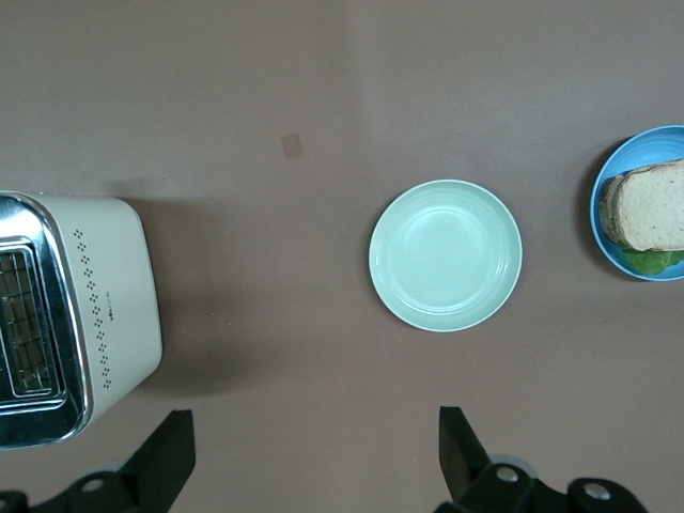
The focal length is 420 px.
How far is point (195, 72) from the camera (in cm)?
53.3
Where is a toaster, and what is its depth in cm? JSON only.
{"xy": [79, 314], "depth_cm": 39.6}
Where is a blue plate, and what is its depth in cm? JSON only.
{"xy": [658, 144], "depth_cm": 53.6}
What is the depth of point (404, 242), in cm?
55.0
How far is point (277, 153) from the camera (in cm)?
54.5
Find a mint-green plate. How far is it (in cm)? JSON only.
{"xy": [445, 259], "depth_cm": 55.4}
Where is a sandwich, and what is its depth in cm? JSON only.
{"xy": [642, 200], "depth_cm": 50.0}
